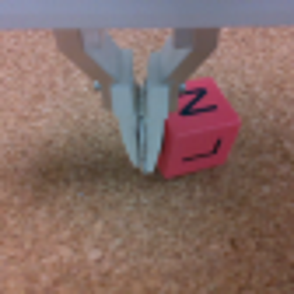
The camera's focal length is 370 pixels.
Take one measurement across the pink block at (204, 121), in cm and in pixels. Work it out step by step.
True size ~ 4.3 cm
Endpoints: (180, 171), (219, 93)
Size in pixels = sqrt((219 - 180)**2 + (171 - 93)**2) = 87 px
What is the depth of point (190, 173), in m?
0.195
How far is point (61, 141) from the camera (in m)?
0.209
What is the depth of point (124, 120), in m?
0.155
